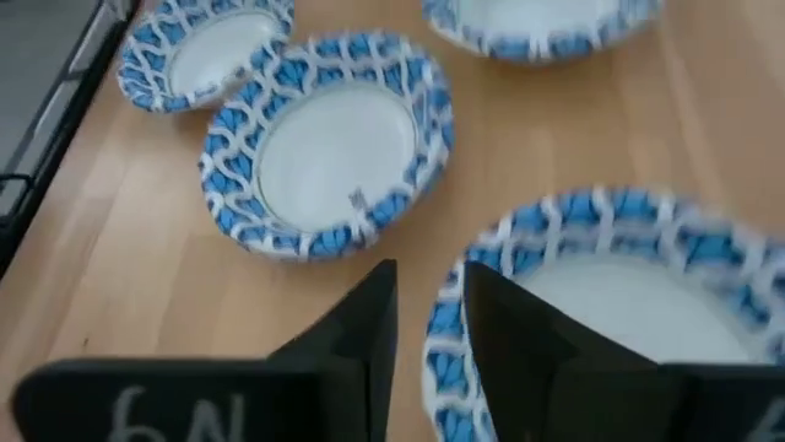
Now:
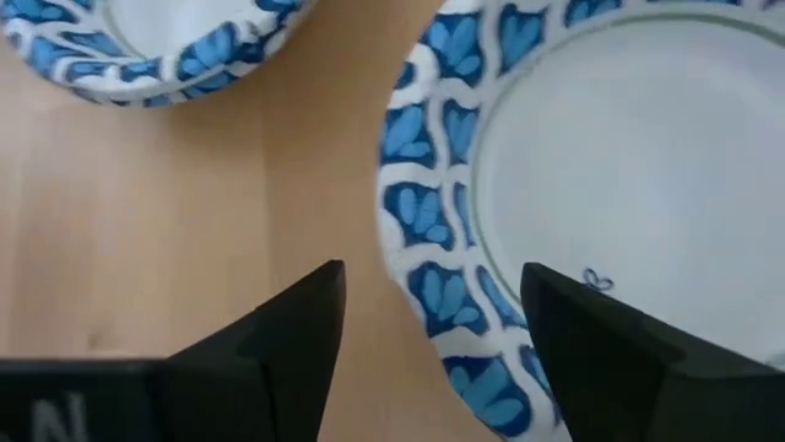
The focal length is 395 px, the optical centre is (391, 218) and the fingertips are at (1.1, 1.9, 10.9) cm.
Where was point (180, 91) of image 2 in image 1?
[306, 259]
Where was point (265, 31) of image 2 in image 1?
[367, 235]
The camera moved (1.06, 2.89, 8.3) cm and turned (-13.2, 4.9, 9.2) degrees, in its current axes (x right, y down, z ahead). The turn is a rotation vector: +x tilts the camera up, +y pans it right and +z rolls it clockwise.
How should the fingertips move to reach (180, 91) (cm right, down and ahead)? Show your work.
Match in image 1: (306, 259)
Lens distortion: small
Without the rotation = (306, 259) rotated by (13.2, -4.9, -9.2) degrees = (271, 184)
Parallax in y = 184 − 91 = 93 px
Pixels from centre = 184 − 218 = -34 px
Depth = (focal length × move down − pixels from centre × move ahead) / parallax = (395 × 2.89 − (-34) × 8.3) / 93 = (1141.55 − (-282.2)) / 93 = 1423.75 / 93 = 15.3 cm
Right of the camera ≈ -8.3 cm
Down from the camera ≈ -5.0 cm
From the fingertips = (right, down, depth) − fingertips = (-8.3, -5.0, 15.3) − (1.1, 1.9, 10.9) = (-9.4, -6.9, 4.4) cm
Between the fingers? no
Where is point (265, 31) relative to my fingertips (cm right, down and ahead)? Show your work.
Match in image 1: (367, 235)
Lens distortion: small
Without the rotation = (367, 235) rotated by (13.2, -4.9, -9.2) degrees = (328, 150)
Parallax in y = 150 − 31 = 119 px
Pixels from centre = 150 − 218 = -68 px
Depth = (focal length × move down − pixels from centre × move ahead) / parallax = (395 × 2.89 − (-68) × 8.3) / 119 = (1141.55 − (-564.4)) / 119 = 1705.95 / 119 = 14.3 cm
Right of the camera = (x − centre x) × depth / focal length = (265 − 391) × 14.3 / 395 = -4.6 cm
Down from the camera = (y − centre y) × depth / focal length = (31 − 218) × 14.3 / 395 = -6.8 cm
From the fingertips = (right, down, depth) − fingertips = (-4.6, -6.8, 14.3) − (1.1, 1.9, 10.9) = (-5.7, -8.7, 3.4) cm
Between the fingers? no
